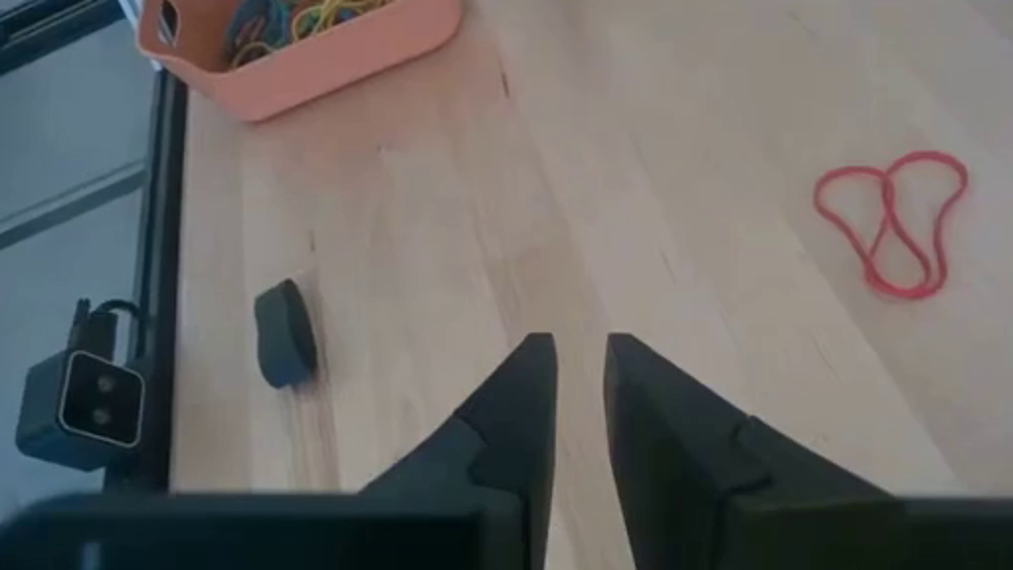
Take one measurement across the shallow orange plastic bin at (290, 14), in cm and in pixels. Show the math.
True size: about 20.9 cm
Endpoints: (141, 14), (460, 14)
Size in the image = 460 - 141 = 319 px
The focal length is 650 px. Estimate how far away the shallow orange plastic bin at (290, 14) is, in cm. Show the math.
Depth = focal length * true size / size in the image = 650 * 20.9 / 319 = 42.6 cm
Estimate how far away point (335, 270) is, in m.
0.362
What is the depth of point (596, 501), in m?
0.260
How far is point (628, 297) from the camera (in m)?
0.301
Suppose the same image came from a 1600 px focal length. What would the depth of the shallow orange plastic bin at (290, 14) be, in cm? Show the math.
Depth = focal length * true size / size in the image = 1600 * 20.9 / 319 = 104.8 cm
